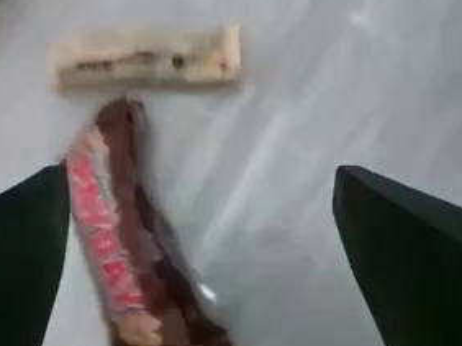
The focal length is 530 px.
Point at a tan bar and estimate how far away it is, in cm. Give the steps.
Position in the image: (148, 59)
Edges: (53, 66), (239, 55)
Size in pixels = sqrt((239 - 53)**2 + (66 - 55)**2) = 186 px
True size ~ 7.4 cm
Depth = focal length * true size / size in pixels = 530 * 7.4 / 186 = 21.1 cm
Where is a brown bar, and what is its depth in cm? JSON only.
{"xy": [126, 258], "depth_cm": 17.4}
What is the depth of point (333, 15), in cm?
21.4
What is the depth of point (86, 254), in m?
0.188
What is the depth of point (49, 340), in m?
0.195
